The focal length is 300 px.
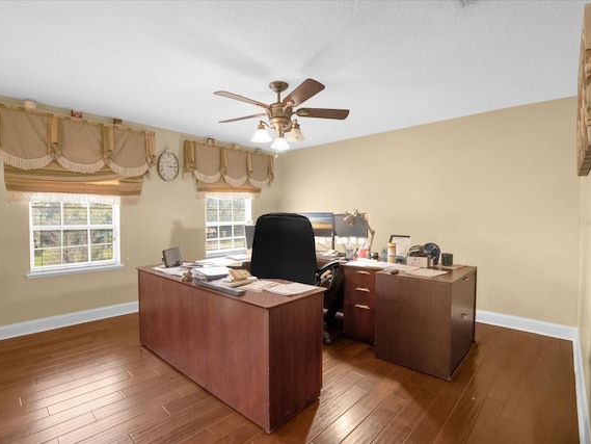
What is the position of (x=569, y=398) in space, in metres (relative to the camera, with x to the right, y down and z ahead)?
(1.84, 1.19, 2.10)

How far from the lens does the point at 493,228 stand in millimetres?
3491

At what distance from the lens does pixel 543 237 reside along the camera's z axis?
3216mm

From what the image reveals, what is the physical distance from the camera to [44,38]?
1.97m

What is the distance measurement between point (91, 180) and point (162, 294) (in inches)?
73.9

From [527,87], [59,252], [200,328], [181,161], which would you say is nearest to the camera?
[200,328]

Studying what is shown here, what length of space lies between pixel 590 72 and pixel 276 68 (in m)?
1.90

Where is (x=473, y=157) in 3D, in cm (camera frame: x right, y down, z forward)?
(207, -75, 361)

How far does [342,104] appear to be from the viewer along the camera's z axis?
10.7 ft

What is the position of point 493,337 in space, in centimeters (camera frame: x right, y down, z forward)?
(201, 117, 314)

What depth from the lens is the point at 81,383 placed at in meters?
2.19

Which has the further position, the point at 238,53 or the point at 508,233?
the point at 508,233

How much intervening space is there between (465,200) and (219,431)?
345cm

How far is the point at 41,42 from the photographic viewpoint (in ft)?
6.59

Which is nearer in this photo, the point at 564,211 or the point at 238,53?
the point at 238,53

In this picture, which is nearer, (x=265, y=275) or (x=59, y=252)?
(x=265, y=275)

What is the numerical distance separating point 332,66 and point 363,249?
1.94 metres

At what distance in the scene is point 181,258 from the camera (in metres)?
2.81

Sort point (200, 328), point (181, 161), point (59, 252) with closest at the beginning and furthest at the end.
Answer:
point (200, 328)
point (59, 252)
point (181, 161)

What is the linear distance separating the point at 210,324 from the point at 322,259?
1642 mm

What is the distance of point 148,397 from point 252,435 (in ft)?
2.74

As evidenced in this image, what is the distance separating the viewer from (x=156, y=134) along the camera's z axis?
13.1ft

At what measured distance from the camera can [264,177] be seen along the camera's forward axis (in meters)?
5.31
